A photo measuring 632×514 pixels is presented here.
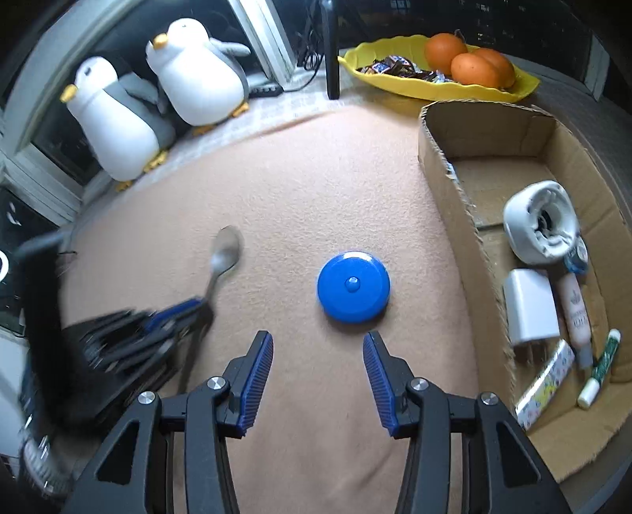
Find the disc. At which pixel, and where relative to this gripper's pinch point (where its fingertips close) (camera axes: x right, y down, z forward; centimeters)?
(353, 287), offset (2.3, -2.8, 3.1)

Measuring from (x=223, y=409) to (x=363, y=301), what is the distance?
0.110 metres

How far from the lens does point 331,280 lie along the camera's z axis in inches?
6.53

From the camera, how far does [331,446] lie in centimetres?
13.7

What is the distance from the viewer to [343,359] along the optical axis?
0.517 ft

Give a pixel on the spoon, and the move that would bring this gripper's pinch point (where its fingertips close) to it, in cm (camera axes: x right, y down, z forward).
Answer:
(224, 252), offset (-8.7, -5.7, 8.6)

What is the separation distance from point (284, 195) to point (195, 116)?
0.808ft

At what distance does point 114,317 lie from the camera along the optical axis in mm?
146

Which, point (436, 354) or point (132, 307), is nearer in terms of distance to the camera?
point (436, 354)

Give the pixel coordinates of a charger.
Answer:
(528, 305)

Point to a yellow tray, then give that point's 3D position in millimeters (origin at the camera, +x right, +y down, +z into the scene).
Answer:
(398,85), at (87, -203, 192)

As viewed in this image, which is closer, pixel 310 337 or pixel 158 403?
pixel 158 403

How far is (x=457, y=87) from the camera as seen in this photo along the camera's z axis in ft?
0.531

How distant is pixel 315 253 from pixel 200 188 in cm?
18.2

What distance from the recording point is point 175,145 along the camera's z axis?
0.344 metres

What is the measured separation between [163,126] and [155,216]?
186 mm

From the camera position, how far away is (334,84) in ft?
0.824

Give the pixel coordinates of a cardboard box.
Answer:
(446, 185)

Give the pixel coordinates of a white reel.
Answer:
(540,221)

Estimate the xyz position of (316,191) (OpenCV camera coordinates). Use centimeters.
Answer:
(0.0, -7.5, 21.2)

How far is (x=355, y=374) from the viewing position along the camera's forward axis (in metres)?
0.152

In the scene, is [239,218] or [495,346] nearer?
[495,346]

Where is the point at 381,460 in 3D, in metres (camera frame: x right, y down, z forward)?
(0.044, 0.125, 0.125)
